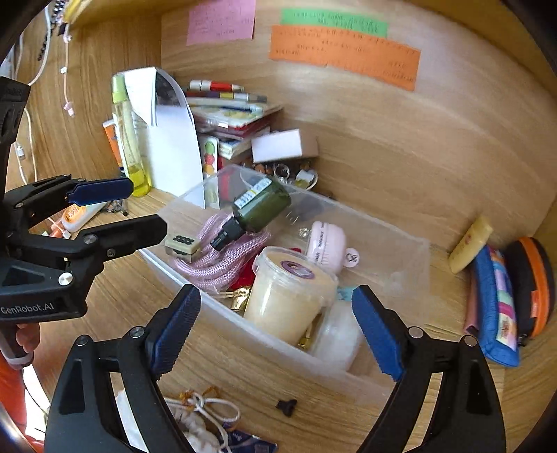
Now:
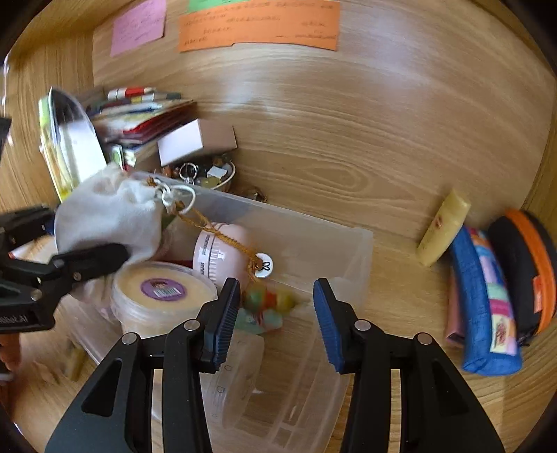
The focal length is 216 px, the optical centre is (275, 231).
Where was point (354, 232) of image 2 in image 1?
[417, 242]
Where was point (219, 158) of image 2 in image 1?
[305, 163]
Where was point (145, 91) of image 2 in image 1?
[233, 88]
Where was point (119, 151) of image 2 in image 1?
[216, 143]
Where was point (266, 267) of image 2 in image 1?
[354, 259]
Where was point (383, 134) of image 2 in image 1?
[437, 165]
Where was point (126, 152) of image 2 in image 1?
[222, 145]
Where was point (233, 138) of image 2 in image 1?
[316, 147]
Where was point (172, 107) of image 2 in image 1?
[268, 111]
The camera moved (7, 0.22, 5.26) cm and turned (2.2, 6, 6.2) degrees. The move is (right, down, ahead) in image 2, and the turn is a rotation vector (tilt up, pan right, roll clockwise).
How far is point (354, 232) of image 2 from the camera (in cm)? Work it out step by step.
In image 1: (417, 242)
Lens distortion: too large to triangulate
Depth ≈ 15.0 cm
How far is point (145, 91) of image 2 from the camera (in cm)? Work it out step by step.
In image 1: (233, 88)
Lens distortion: too large to triangulate
Depth ≈ 21.5 cm
